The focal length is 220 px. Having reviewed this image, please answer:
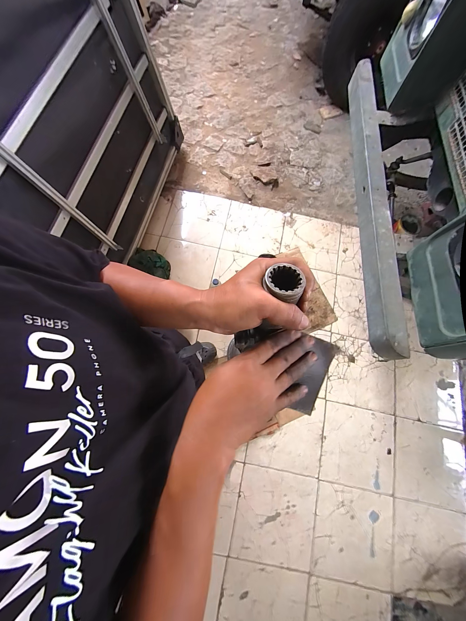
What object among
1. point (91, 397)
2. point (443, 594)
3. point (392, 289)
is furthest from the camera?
point (443, 594)

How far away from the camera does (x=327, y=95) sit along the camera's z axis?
1883mm

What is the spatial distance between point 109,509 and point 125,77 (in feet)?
5.392

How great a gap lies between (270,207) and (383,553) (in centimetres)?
205.6

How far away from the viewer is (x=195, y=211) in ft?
5.136

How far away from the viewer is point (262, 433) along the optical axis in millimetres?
1215

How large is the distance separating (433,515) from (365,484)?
1.074 ft

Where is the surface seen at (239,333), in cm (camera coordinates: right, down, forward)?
(0.9, 3.3, 30.8)

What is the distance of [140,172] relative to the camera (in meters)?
1.307

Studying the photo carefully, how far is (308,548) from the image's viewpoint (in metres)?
1.086

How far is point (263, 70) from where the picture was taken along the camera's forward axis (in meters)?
1.973

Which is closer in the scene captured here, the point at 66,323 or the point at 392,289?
the point at 66,323

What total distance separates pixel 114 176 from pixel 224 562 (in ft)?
6.629

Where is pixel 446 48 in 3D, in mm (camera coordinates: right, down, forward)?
(812, -1000, 838)

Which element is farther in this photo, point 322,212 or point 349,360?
point 322,212

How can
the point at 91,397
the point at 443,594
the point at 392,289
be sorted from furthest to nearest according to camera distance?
1. the point at 443,594
2. the point at 392,289
3. the point at 91,397

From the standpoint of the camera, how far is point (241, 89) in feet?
6.237

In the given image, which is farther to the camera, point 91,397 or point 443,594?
point 443,594

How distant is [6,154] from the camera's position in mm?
675

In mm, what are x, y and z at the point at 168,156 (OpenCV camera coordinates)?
(-430, -1036, 1478)

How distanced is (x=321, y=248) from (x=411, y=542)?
166.0cm

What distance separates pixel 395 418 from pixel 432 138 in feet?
4.648

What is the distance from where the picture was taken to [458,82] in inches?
33.52
